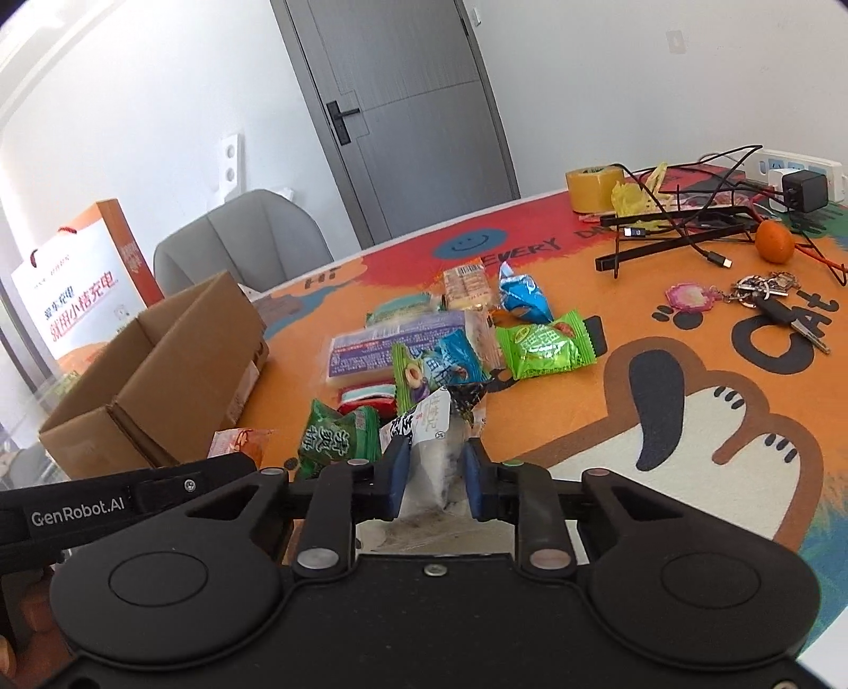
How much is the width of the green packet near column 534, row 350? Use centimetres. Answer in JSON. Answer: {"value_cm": 3.1}
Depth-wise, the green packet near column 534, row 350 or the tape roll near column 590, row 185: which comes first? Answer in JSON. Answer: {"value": "green packet"}
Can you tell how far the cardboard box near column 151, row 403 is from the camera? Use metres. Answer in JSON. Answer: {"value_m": 0.202}
